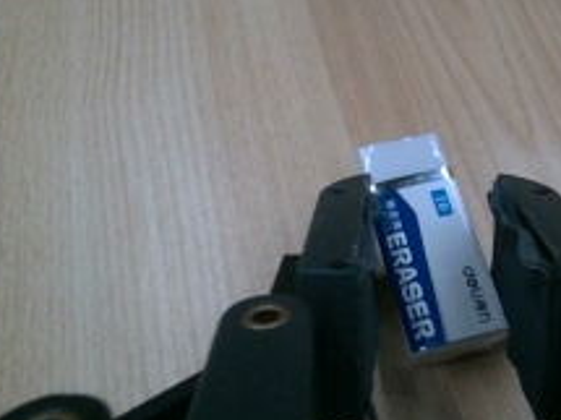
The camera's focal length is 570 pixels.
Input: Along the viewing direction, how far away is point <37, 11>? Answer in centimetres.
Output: 15.7 cm
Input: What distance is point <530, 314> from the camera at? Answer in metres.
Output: 0.069 m
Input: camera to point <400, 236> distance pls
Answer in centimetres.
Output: 8.7 cm
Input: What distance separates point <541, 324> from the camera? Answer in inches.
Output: 2.6 in
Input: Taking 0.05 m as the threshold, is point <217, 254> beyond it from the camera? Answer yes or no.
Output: yes
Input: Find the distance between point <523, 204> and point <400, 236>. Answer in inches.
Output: 0.8 in
